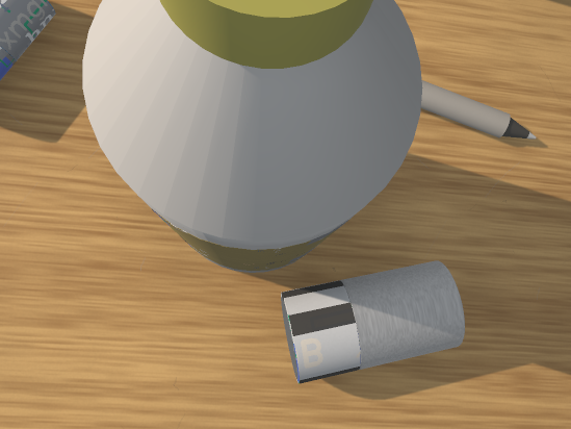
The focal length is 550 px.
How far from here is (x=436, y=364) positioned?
0.707ft

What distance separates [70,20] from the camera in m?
0.23

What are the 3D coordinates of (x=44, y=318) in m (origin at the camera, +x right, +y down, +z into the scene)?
(-0.088, 0.038, 0.209)

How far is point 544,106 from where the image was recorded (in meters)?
0.24

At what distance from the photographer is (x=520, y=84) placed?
237 millimetres

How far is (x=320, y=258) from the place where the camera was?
8.63 inches

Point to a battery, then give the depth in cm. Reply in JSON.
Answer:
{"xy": [371, 320], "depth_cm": 18.4}

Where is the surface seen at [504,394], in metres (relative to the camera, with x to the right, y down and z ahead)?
(0.090, 0.073, 0.215)

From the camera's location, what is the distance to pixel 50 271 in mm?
212

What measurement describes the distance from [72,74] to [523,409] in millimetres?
226

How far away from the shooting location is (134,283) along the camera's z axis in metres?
0.21

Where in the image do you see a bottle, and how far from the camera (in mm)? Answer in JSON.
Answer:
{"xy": [251, 123], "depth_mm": 83}

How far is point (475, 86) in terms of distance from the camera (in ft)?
0.77

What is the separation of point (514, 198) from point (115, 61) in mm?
187
